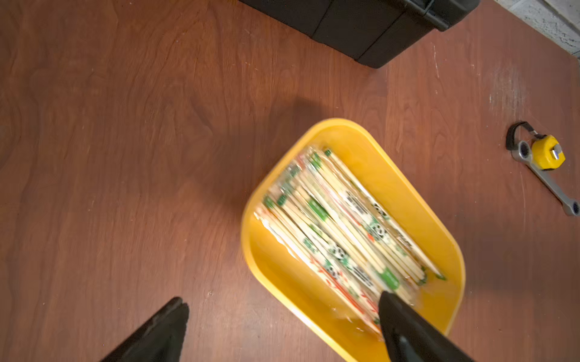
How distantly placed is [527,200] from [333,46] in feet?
1.492

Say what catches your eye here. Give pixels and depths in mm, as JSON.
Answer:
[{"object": "paired disposable chopsticks", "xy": [339, 225], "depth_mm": 237}, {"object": "storage box", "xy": [361, 138], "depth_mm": 204}]

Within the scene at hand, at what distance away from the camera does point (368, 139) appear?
0.202 m

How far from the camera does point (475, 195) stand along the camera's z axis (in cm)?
34.0

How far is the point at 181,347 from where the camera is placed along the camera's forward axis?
0.086m

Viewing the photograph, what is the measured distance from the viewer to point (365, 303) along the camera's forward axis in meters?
0.242

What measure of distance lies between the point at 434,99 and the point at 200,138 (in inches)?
14.16

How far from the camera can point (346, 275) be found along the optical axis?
238 mm

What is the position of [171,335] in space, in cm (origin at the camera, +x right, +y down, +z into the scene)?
(-4.4, 5.4, 7.8)

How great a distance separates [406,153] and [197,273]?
310mm

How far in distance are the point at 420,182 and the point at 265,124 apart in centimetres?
24.4

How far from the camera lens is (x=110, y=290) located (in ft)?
0.589

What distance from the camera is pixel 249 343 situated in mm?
212

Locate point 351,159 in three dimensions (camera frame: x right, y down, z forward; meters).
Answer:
(0.075, -0.027, 0.234)

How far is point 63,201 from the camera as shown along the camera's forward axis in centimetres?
17.4

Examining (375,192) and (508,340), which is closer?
(375,192)

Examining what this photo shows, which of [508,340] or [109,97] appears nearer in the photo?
[109,97]

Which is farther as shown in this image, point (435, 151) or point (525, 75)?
point (525, 75)
